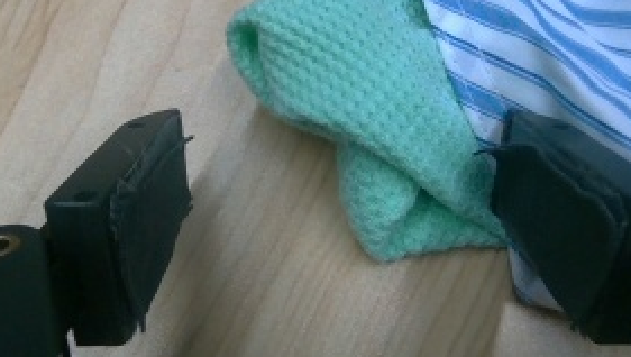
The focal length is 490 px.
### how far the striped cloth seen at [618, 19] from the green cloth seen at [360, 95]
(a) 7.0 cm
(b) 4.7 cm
(a) 7.0 cm

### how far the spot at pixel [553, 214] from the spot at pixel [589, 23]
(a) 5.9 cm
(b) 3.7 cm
(a) 5.9 cm

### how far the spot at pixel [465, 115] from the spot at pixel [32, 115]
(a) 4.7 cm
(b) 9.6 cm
(b) 9.6 cm

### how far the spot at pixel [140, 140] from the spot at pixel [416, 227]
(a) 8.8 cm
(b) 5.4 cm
(b) 5.4 cm

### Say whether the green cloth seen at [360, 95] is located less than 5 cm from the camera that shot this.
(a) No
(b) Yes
(a) No

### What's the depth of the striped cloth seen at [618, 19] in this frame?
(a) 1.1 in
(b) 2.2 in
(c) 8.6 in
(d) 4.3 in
(d) 4.3 in

